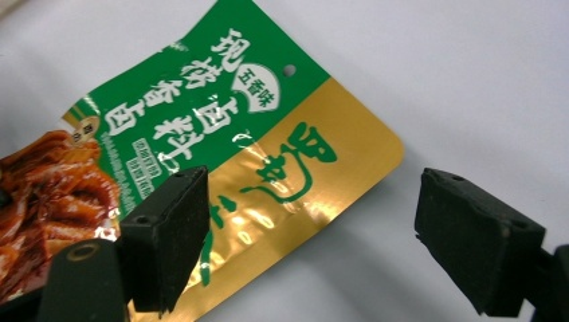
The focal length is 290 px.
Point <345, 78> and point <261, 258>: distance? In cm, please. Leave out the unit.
11.0
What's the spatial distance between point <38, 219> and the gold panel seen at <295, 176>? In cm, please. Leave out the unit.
14.3
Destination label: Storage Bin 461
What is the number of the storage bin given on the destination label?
The storage bin number is 461.
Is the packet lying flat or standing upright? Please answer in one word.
Flat
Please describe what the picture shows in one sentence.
The picture shows a green and gold food packet with Chinese characters and a picture of reddish-brown food, lying on a pale surface near two black gripper fingers.
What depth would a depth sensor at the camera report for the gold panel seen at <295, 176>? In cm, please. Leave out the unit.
14.6
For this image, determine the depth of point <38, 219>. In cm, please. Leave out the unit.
15.8
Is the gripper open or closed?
The gripper is open.
